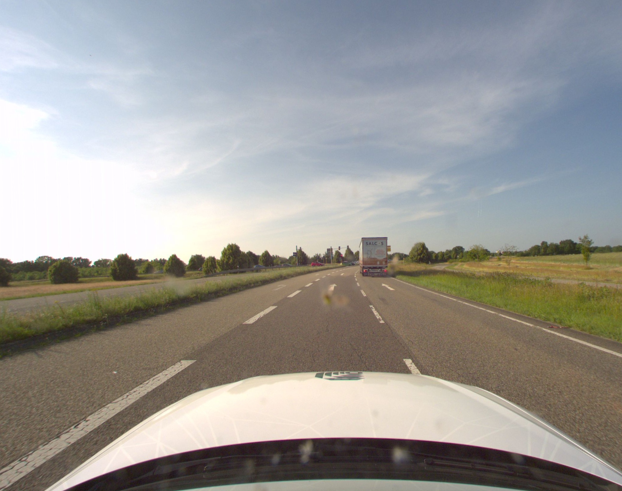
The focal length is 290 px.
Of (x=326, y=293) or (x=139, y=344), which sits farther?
(x=326, y=293)

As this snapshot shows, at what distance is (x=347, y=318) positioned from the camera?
25.7 feet

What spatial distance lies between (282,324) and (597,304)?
375 inches

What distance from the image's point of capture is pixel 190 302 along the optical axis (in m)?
12.0

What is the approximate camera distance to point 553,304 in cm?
918

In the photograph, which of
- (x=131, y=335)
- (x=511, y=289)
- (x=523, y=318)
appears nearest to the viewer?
(x=131, y=335)

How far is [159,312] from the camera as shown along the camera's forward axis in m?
9.86

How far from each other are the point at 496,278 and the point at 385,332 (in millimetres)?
11716

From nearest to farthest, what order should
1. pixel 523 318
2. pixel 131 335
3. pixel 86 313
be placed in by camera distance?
pixel 131 335 → pixel 523 318 → pixel 86 313

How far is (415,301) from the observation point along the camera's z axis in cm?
1074

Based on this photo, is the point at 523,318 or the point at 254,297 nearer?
the point at 523,318

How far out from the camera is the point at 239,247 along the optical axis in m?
54.5

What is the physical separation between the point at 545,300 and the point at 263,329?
10.2 meters

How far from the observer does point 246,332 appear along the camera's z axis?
6590 mm

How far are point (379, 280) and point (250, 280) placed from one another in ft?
35.2

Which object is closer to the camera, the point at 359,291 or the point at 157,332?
the point at 157,332

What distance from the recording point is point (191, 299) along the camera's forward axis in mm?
11957

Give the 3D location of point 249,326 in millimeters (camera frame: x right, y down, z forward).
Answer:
(-1507, 1994, 7247)

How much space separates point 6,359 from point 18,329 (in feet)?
3.75

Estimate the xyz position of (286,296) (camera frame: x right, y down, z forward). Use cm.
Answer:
(-111, 240, 1388)

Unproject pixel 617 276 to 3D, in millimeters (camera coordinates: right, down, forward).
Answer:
(23311, 2317, 20084)

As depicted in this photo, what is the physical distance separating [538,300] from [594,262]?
53.2 meters

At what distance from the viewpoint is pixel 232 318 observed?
27.8ft
